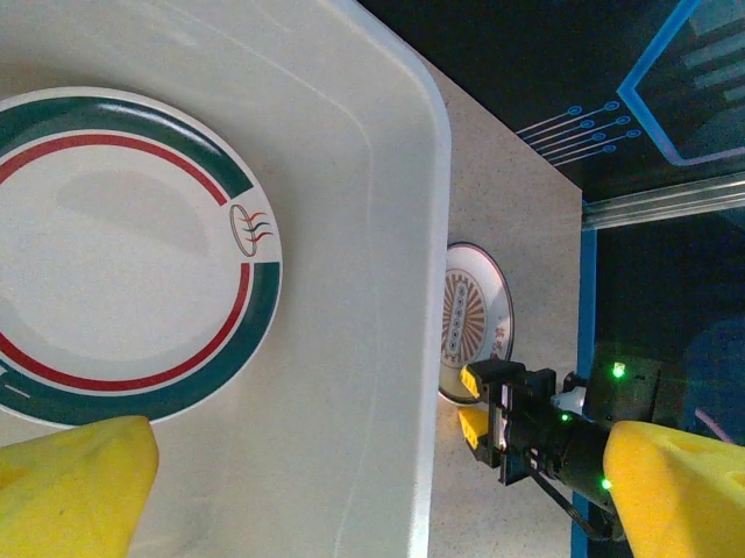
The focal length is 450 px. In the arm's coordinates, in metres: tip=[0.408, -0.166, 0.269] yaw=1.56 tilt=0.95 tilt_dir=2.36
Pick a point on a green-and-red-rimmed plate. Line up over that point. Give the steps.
Green-and-red-rimmed plate: at (118, 244)
Spot straight below the gripper: (114, 382)
Offset right in the image ≈ -0.003 m
Offset up in the image ≈ 0.077 m
Image right, in the arm's axes = (cos(yaw), sin(yaw)) = (cos(1.56), sin(1.56)) = (0.011, 1.000)
Image up, in the arm's axes = (-sin(yaw), cos(yaw)) = (-1.000, 0.011)
Move = offset right · image right + offset up · image up = -0.003 · (0.011, 1.000) + 0.077 · (-1.000, 0.011) = (-0.077, -0.002) m
New position = tip + move = (0.408, -0.166) + (-0.077, -0.002) = (0.331, -0.168) m
Length of the move = √((-0.077)² + (-0.002)²) = 0.077 m
Lined up already (within 0.02 m)? 0.077 ≥ 0.02, so no
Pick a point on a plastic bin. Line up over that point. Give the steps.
Plastic bin: at (437, 233)
Spot straight below the gripper: (114, 382)
Offset right in the image ≈ 0.111 m
Offset up in the image ≈ 0.078 m
Image right, in the arm's axes = (cos(yaw), sin(yaw)) = (cos(1.56), sin(1.56)) = (0.011, 1.000)
Image up, in the arm's axes = (-sin(yaw), cos(yaw)) = (-1.000, 0.011)
Move = offset right · image right + offset up · image up = 0.111 · (0.011, 1.000) + 0.078 · (-1.000, 0.011) = (-0.077, 0.112) m
New position = tip + move = (0.408, -0.166) + (-0.077, 0.112) = (0.331, -0.054) m
Length of the move = √((-0.077)² + 0.112²) = 0.136 m
Lined up already (within 0.02 m)? 0.136 ≥ 0.02, so no
